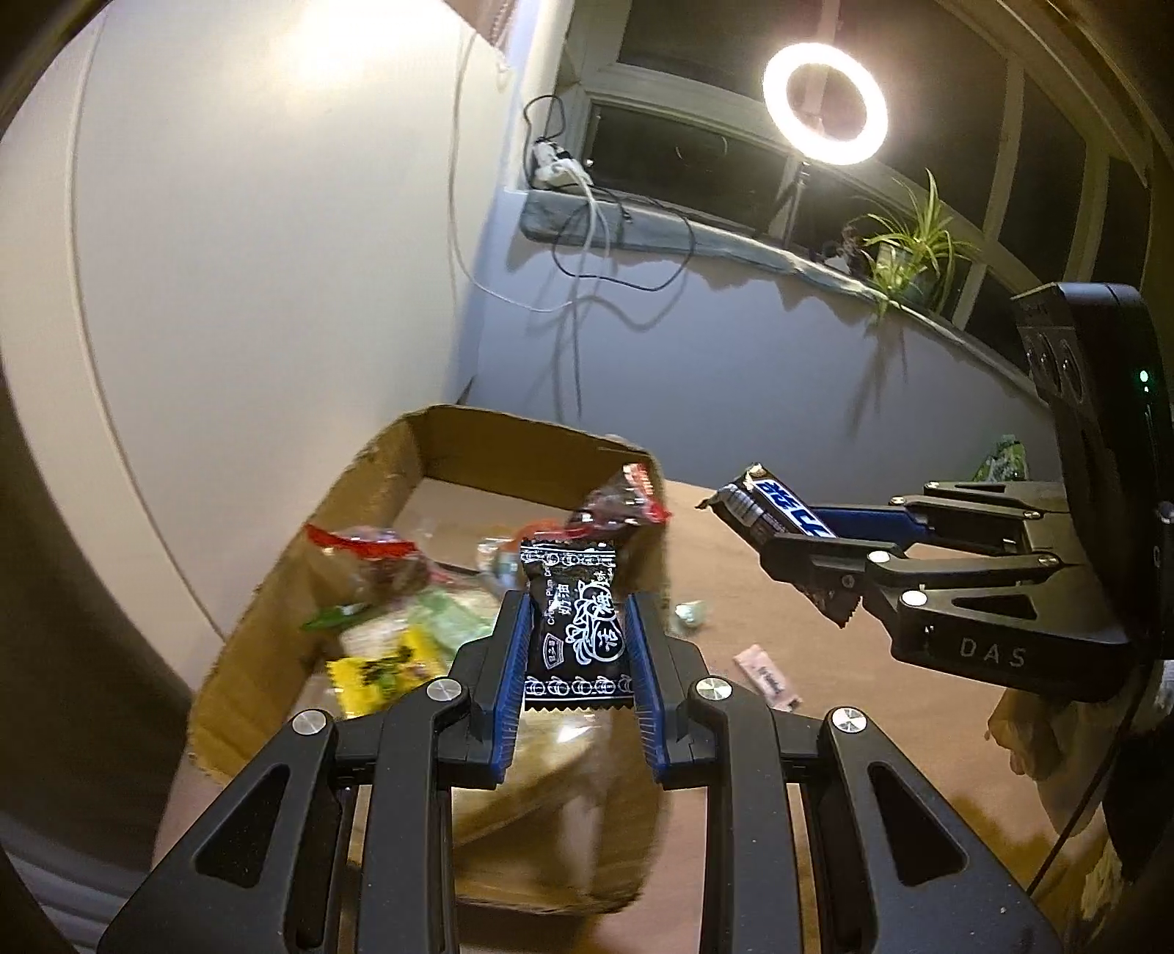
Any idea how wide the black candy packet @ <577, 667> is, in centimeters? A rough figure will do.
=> 2
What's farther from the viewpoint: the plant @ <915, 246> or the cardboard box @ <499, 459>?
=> plant
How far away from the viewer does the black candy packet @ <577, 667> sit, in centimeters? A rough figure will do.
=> 11
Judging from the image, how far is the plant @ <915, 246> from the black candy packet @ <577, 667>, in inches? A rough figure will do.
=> 35
